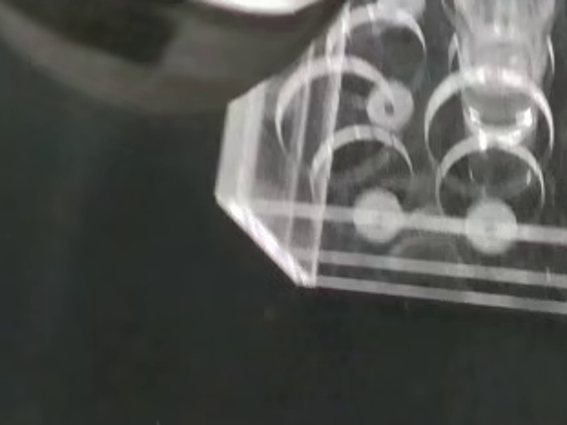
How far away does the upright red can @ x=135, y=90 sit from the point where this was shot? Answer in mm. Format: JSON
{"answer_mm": null}

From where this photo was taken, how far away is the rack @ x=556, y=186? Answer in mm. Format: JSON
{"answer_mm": 235}

